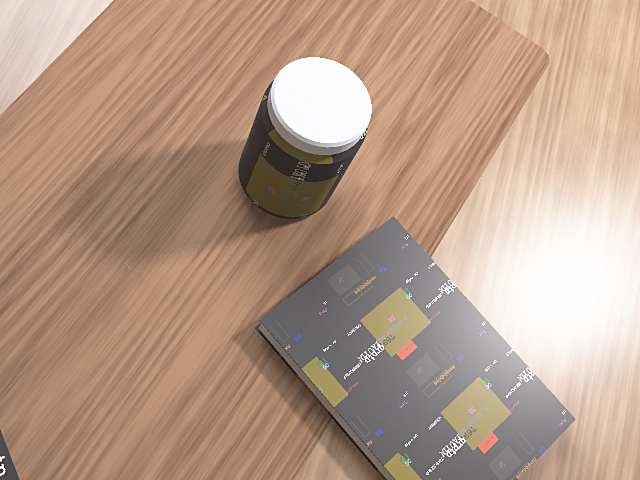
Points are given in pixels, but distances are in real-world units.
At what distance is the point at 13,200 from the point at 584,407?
44.8cm

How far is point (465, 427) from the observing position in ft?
2.226

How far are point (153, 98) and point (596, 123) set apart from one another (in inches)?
15.14

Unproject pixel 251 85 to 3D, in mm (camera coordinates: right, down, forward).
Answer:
(-55, -124, 768)

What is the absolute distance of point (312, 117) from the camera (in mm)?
633

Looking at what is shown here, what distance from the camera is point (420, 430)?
66.9 cm

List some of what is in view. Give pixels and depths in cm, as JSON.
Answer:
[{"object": "jar", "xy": [304, 137], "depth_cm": 62.5}]

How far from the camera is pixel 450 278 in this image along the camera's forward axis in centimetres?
74.4

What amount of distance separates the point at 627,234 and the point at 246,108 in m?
0.333

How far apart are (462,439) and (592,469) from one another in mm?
111

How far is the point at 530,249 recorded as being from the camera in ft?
2.536

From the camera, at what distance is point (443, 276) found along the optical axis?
2.370 ft

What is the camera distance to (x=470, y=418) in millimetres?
682

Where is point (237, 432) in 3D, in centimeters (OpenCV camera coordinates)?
(-5.6, 13.1, 65.5)

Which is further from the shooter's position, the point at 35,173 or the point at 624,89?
the point at 624,89

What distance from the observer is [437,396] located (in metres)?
0.682

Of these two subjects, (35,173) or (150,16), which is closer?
(35,173)

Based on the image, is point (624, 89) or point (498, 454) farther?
point (624, 89)
